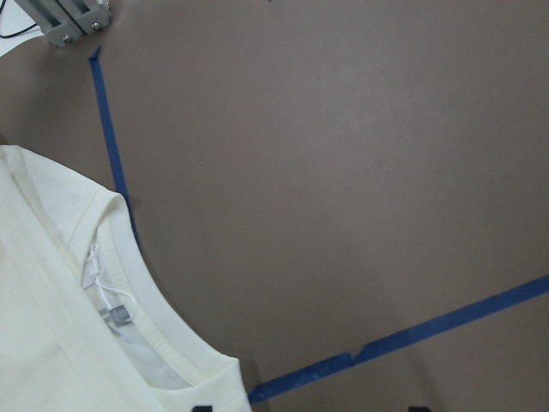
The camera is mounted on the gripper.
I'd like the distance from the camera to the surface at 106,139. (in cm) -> Its depth is about 36.6 centimeters.
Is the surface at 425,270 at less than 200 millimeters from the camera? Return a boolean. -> False
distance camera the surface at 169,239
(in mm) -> Close to 321 millimeters.
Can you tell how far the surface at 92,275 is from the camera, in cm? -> Looks like 31.5 centimeters.
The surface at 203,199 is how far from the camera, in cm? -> I'd say 32.6 centimeters.
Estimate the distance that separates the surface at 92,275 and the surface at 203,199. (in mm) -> Straight line: 106 millimeters.
